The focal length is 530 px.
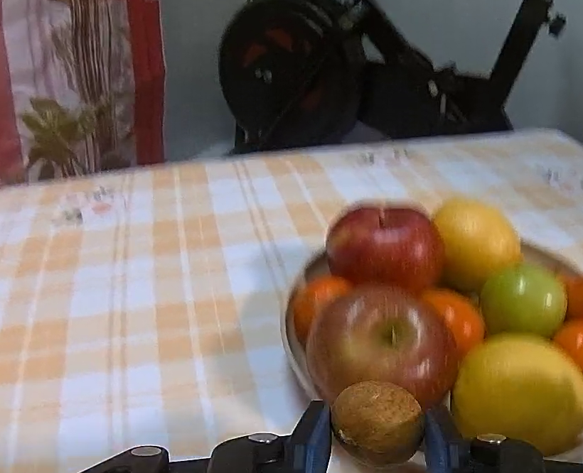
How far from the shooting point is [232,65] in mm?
1483

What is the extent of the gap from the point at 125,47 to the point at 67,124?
0.624ft

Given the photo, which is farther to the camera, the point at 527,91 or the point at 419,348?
the point at 527,91

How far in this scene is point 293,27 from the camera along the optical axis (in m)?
1.309

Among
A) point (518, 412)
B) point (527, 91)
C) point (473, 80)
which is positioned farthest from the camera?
point (527, 91)

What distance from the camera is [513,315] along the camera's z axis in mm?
253

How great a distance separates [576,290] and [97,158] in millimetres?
858

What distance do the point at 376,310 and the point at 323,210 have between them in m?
0.204

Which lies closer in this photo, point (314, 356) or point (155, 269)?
point (314, 356)

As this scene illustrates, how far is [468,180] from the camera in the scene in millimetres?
471

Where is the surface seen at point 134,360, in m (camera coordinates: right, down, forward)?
(-0.088, 0.066, 0.279)

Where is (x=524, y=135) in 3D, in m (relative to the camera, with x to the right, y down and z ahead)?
(0.275, -0.127, 0.589)

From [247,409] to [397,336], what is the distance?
89 millimetres

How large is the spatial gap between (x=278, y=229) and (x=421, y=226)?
0.136 metres

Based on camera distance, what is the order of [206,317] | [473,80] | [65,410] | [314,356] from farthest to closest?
[473,80] > [206,317] > [65,410] > [314,356]

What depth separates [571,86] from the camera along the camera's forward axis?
1.228m

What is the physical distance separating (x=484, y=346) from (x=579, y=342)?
6.8 cm

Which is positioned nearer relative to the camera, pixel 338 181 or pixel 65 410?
pixel 65 410

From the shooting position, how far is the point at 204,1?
4.810ft

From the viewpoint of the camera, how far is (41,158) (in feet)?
2.625

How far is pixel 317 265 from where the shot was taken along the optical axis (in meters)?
0.310

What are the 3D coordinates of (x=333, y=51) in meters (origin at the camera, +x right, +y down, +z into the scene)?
(0.094, -0.464, 1.273)

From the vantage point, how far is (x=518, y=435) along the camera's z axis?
188 mm
